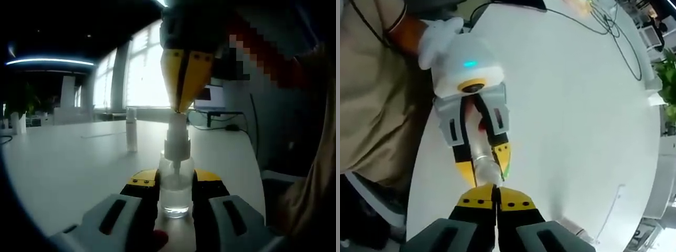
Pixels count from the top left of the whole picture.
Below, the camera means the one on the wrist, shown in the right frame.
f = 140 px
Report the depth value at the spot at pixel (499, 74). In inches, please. The depth is 4.8 in.
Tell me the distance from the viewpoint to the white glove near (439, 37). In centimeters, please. I'd estimate 9.2 cm.
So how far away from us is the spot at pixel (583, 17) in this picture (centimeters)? Somewhere near 36.4 cm.
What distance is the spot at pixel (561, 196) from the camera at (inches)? Roughly 10.4 in from the viewpoint.
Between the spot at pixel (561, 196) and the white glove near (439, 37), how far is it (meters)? About 0.334 m apart.
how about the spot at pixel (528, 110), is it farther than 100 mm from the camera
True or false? true
